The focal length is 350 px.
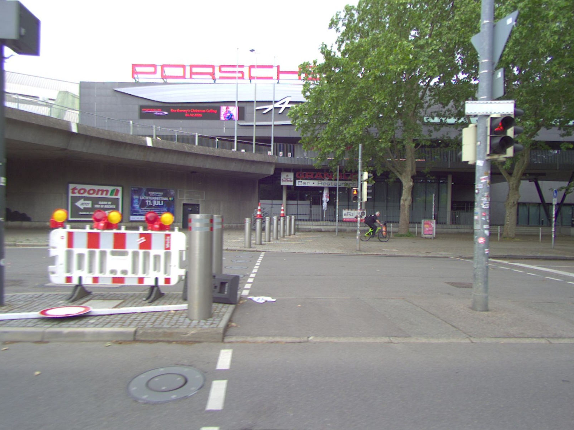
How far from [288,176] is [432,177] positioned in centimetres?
1450

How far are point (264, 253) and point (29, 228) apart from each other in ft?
55.8

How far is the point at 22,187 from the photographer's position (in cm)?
2476

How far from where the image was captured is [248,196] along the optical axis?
3416cm

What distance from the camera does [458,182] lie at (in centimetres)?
4329

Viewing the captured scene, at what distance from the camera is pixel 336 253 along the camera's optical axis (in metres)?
13.7

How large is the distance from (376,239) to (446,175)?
17.2 m

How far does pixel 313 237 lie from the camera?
2067 cm

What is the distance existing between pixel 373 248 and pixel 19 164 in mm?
25275

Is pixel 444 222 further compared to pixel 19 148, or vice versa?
pixel 444 222

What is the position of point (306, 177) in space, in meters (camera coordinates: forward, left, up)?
(32.02, -1.71, 3.22)

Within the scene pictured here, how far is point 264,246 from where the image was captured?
15.8 m

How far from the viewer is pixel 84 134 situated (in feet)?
70.0

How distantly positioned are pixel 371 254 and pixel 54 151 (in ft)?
72.1

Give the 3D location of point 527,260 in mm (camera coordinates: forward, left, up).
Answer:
(13138, -8646, -1592)

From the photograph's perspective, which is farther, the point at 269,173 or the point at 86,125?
the point at 269,173

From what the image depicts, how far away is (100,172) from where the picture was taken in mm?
26514

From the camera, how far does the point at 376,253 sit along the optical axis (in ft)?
47.3

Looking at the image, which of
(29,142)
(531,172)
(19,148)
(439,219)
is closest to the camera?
(29,142)

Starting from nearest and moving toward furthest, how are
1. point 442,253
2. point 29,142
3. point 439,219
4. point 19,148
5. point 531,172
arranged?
point 442,253 < point 29,142 < point 19,148 < point 439,219 < point 531,172

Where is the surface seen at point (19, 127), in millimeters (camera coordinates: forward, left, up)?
(18809, 14699, 4604)

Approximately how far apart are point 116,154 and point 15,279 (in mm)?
19222

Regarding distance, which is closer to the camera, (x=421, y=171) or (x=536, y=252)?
(x=536, y=252)
